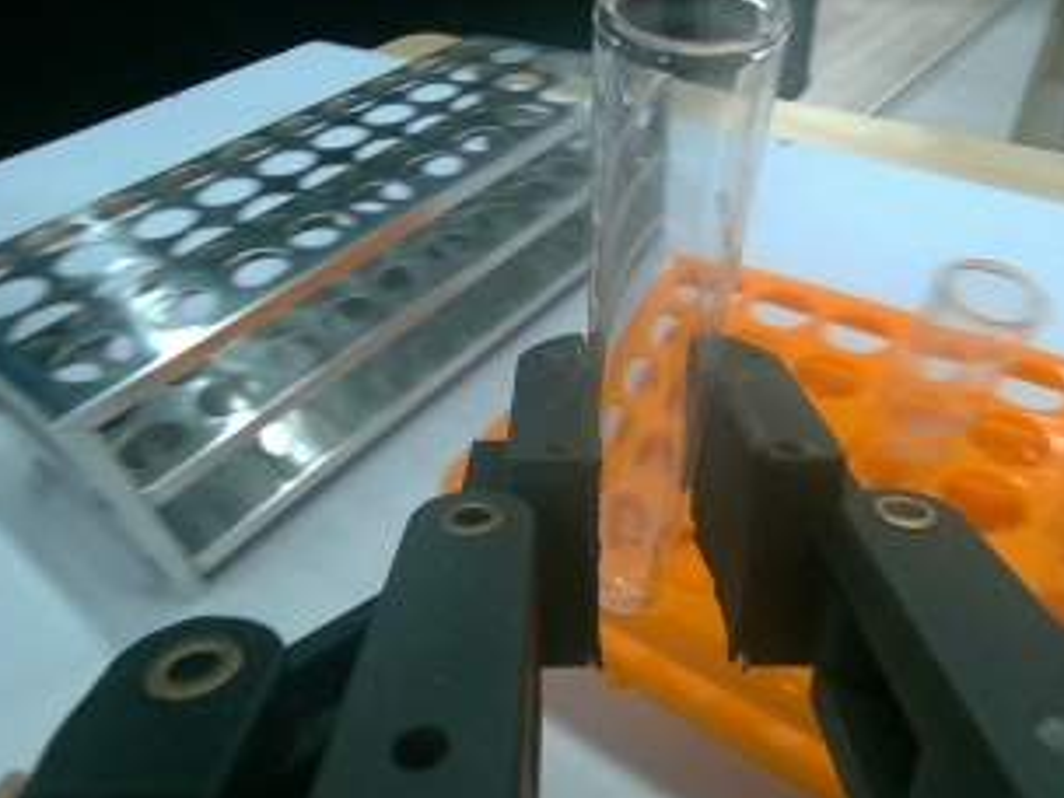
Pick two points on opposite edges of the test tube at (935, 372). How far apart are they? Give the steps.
True span ~ 2.3 cm
Endpoints: (896, 353), (984, 397)
Span in pixels = sqrt((984 - 896)**2 + (397 - 353)**2) = 98 px
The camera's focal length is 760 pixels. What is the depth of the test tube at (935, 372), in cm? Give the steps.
Distance from the camera = focal length * true span / span in pixels = 760 * 2.3 / 98 = 17.8 cm
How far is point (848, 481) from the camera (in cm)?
8.0
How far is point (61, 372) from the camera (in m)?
0.18
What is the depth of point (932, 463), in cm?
17.4
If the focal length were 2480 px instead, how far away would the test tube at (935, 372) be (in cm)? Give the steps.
Distance from the camera = focal length * true span / span in pixels = 2480 * 2.3 / 98 = 58.2 cm
